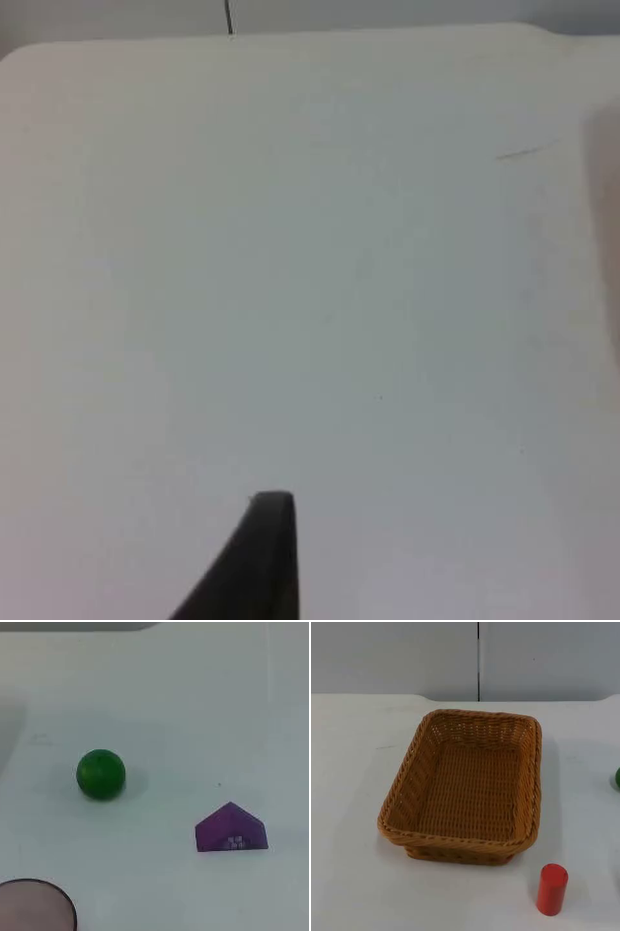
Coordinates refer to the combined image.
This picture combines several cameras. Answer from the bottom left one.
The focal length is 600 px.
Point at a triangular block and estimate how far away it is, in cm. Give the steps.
Pixel: (232, 830)
Edge pixels: (194, 828), (263, 825)
Apparent size = √((263 − 194)² + (828 − 825)²) = 69 px
Actual size ≈ 5.8 cm
Distance = focal length × actual size ÷ apparent size = 600 × 5.8 ÷ 69 = 50.4 cm
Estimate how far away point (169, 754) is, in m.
0.585
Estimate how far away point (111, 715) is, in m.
0.629
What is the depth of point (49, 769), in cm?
57.8
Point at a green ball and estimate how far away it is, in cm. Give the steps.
Pixel: (101, 774)
Edge pixels: (101, 749), (101, 800)
Apparent size = 800 − 749 = 51 px
Actual size ≈ 4.4 cm
Distance = focal length × actual size ÷ apparent size = 600 × 4.4 ÷ 51 = 51.8 cm
